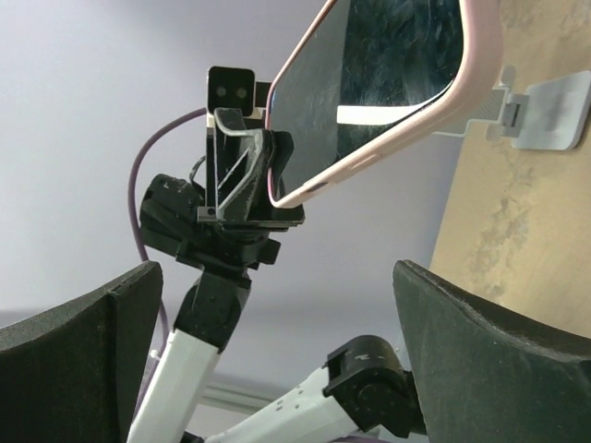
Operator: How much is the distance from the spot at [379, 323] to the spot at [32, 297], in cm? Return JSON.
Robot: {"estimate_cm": 67.9}
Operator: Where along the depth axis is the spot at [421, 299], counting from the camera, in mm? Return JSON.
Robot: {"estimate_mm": 121}
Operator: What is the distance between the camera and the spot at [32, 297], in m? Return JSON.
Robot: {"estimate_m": 0.775}
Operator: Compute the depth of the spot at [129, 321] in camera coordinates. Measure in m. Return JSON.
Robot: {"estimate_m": 0.116}
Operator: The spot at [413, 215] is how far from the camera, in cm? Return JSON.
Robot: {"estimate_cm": 67.0}
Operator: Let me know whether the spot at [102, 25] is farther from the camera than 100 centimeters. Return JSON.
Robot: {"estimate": false}
